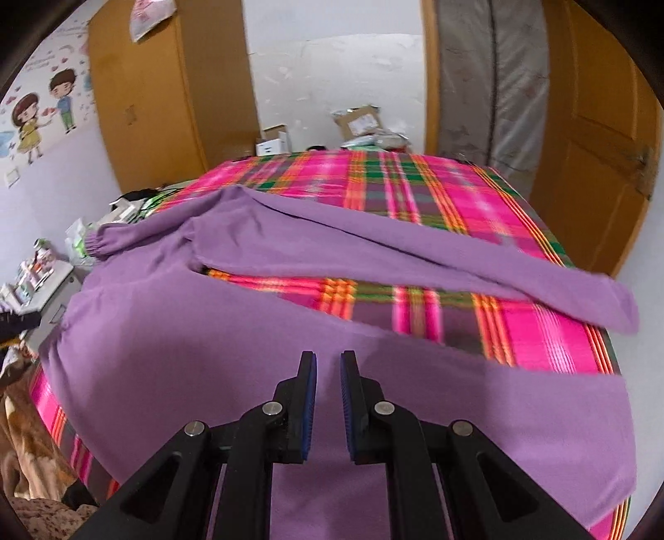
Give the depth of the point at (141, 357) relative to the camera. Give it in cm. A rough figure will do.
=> 18 centimetres
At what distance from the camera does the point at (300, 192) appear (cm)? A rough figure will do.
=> 40 centimetres
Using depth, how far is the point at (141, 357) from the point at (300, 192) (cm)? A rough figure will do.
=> 34 centimetres
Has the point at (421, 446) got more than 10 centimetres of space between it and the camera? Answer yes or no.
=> No
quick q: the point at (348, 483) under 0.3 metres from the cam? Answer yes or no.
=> Yes
